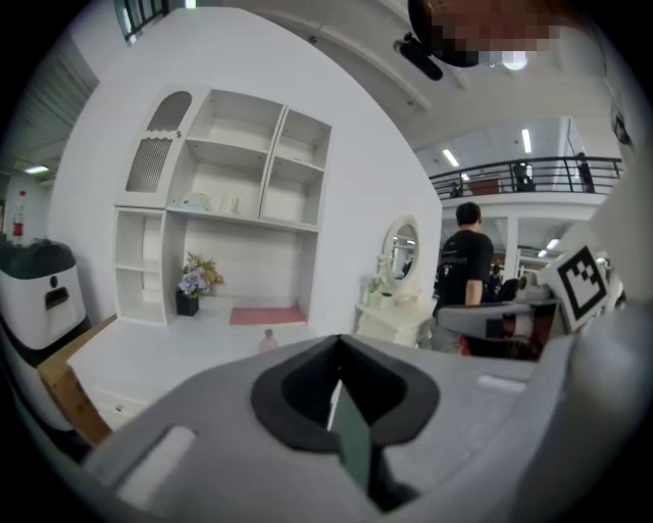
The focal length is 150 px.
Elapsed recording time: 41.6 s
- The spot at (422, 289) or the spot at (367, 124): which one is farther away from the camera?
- The spot at (422, 289)
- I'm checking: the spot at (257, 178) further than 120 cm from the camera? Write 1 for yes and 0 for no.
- 0
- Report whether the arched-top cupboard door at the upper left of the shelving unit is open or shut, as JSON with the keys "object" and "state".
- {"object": "arched-top cupboard door", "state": "open"}
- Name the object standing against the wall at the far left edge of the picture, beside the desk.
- It is a rounded white machine or bin with a dark top.
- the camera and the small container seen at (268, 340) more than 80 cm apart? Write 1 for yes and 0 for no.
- 0
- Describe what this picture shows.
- A fisheye view from a gripper shows a white desk with a shelving hutch, a small vanity with a mirror, and a person in a black T-shirt facing away in a large indoor space with a railed upper level.
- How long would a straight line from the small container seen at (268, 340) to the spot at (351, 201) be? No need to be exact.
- 103 cm
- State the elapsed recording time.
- 41.6 seconds
